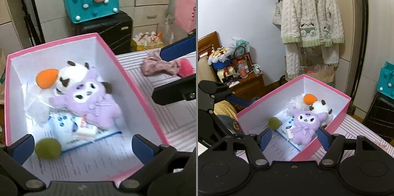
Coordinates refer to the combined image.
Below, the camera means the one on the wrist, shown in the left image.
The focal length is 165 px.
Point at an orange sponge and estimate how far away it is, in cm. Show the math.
Pixel: (46, 78)
Endpoints: (35, 81), (57, 76)
Apparent size = √((57 - 35)² + (81 - 76)²) = 23 px
Physical size ≈ 4.8 cm
Distance from the camera = focal length · physical size / apparent size = 165 · 4.8 / 23 = 34.4 cm
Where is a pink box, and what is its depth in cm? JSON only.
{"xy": [135, 92], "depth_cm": 24.3}
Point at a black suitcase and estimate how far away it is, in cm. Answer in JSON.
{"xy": [115, 28], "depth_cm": 86.3}
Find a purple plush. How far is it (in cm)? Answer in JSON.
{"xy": [91, 103], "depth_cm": 26.9}
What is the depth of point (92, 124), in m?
0.272
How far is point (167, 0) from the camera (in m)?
1.007
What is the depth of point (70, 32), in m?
1.050
